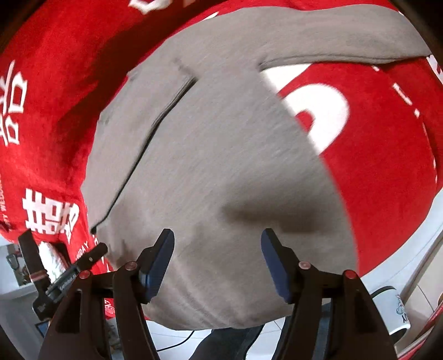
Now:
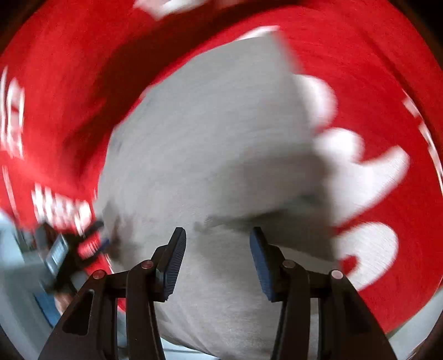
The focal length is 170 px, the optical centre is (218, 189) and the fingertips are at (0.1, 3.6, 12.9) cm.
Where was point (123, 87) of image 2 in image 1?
[112, 70]
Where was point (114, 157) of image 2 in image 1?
[102, 134]
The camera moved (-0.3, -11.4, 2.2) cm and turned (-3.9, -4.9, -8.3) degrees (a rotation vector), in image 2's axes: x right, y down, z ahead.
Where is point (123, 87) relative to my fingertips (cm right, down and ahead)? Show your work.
Same point in image 1: (112, 70)
Lens distortion: too large to triangulate
Depth ≈ 20.1 cm
Right of the camera ≈ -14.9 cm
Down from the camera ≈ -16.0 cm
From the fingertips = (right, down, depth) - fingertips = (-14.9, -16.0, 20.1) - (0.1, 3.6, 12.9) = (-15.0, -19.6, 7.2) cm
Between the fingers? no
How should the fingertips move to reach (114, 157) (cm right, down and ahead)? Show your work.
Same point in image 1: (102, 134)
Lens distortion: too large to triangulate
Depth ≈ 27.5 cm
Right of the camera ≈ -19.6 cm
Down from the camera ≈ -6.1 cm
From the fingertips = (right, down, depth) - fingertips = (-19.6, -6.1, 27.5) - (0.1, 3.6, 12.9) = (-19.7, -9.7, 14.6) cm
Between the fingers? no
